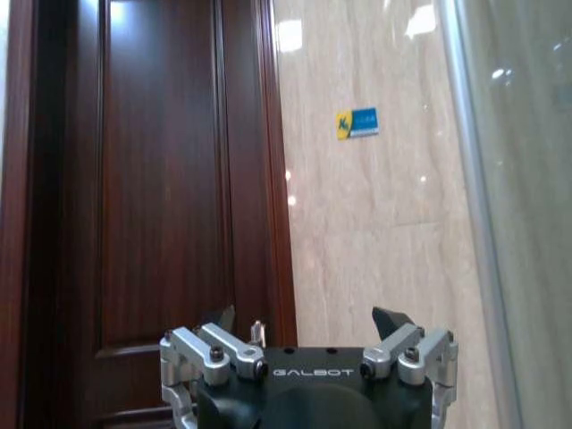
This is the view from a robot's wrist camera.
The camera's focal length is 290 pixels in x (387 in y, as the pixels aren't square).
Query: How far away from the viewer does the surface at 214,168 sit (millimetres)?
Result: About 939 mm.
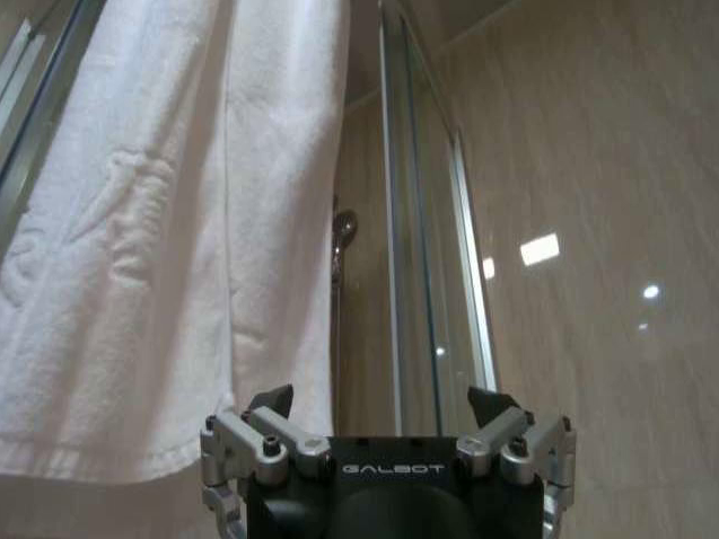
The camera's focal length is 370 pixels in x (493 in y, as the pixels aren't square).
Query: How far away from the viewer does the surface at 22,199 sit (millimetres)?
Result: About 519 mm.
